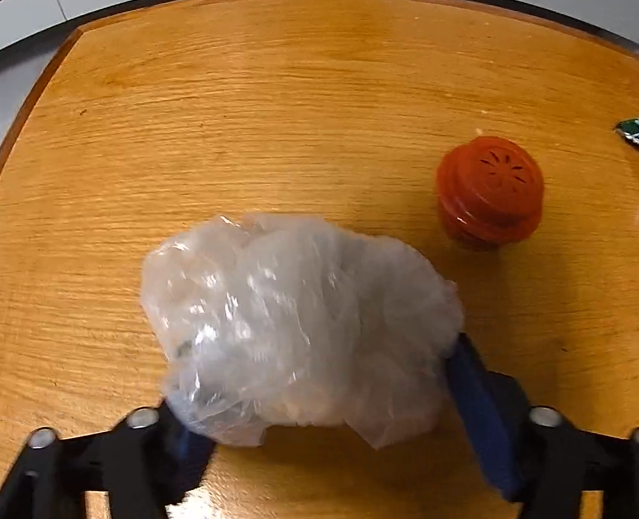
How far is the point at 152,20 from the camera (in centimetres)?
22.5

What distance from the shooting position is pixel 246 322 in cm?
8.7

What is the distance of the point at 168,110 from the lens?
7.07 inches

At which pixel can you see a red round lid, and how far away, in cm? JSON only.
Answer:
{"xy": [489, 194], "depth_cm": 12.3}

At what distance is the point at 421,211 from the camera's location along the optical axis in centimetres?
15.3

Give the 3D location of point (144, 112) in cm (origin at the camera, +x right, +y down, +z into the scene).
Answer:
(-9.9, -8.1, 18.0)

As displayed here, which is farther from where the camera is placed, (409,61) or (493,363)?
(409,61)

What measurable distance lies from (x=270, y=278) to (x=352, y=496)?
8.1cm

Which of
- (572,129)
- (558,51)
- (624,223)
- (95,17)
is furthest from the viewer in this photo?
(95,17)

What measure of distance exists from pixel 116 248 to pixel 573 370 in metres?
0.202

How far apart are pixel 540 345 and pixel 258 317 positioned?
11.3 centimetres

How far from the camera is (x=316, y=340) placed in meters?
0.086

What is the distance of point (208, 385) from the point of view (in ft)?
0.270

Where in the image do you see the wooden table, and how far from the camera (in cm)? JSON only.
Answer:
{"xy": [284, 74], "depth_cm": 18.9}

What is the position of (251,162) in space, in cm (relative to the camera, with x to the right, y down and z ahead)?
(-3.1, -4.4, 16.4)

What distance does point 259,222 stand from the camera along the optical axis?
109 millimetres

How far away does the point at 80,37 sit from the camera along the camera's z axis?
226 millimetres

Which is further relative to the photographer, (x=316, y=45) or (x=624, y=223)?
(x=316, y=45)

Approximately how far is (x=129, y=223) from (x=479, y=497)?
181mm

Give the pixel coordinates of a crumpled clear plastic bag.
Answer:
(296,327)
